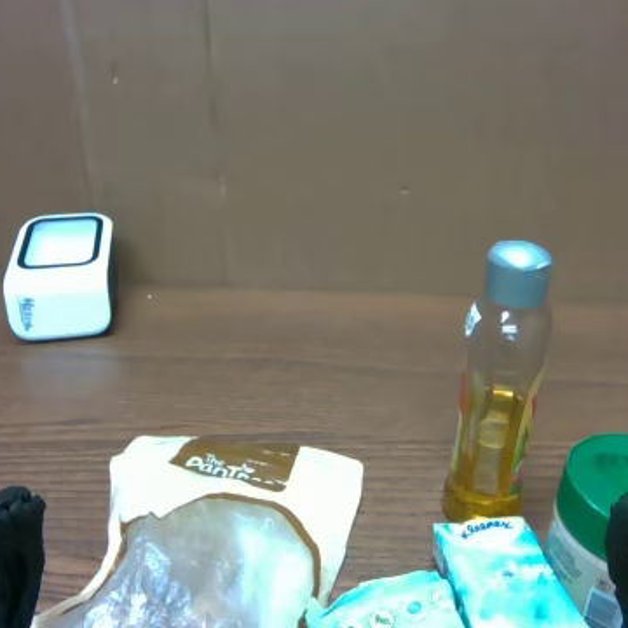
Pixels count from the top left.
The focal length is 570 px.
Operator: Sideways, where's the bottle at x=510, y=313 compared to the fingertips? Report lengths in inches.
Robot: 3.3 in right
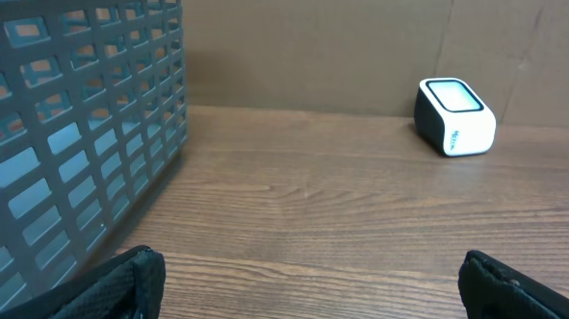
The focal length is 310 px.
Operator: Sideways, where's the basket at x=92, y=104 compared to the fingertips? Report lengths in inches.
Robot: 6.3 in left
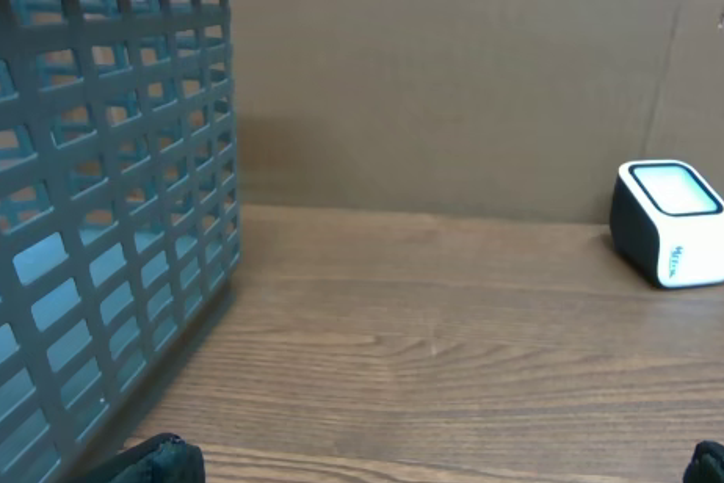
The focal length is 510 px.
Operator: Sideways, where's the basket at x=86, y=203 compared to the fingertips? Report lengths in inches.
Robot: 6.3 in left
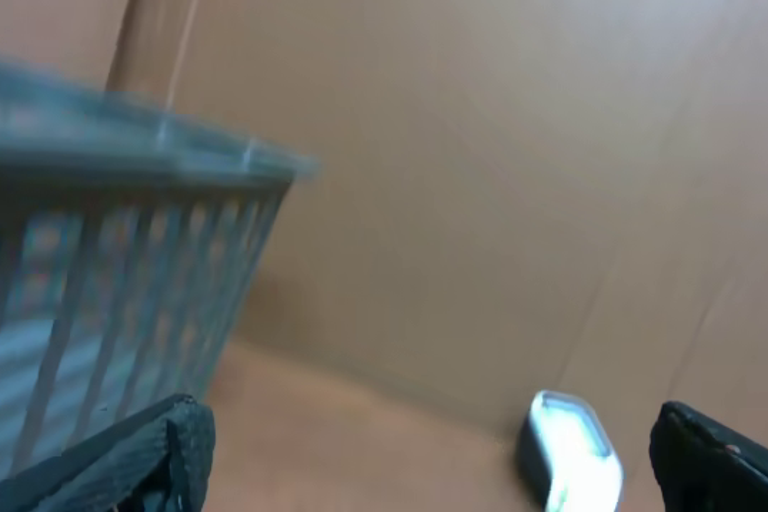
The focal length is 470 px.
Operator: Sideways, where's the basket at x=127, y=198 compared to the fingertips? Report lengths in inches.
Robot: 5.3 in left
